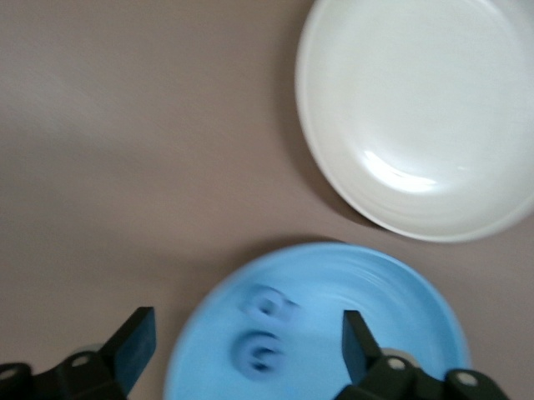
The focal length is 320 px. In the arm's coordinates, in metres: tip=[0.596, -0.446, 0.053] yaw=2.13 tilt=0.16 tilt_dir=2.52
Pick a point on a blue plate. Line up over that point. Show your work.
Blue plate: at (284, 302)
Spot straight below the gripper: (243, 297)
Error right in the picture ≈ 0.028 m
Error up in the picture ≈ -0.006 m
Picture right, in the arm's axes = (cos(yaw), sin(yaw)) = (cos(2.13), sin(2.13)) = (-0.531, 0.848)
Picture up, in the arm's axes = (-sin(yaw), cos(yaw)) = (-0.848, -0.531)
Move = error right · picture right + error up · picture up = 0.028 · (-0.531, 0.848) + (-0.006) · (-0.848, -0.531) = (-0.010, 0.027) m
New position = tip + move = (0.596, -0.446) + (-0.010, 0.027) = (0.586, -0.419) m
Distance to move = √((-0.010)² + 0.027²) = 0.029 m
Lined up before the move (within 0.02 m)? 0.029 ≥ 0.02, so no
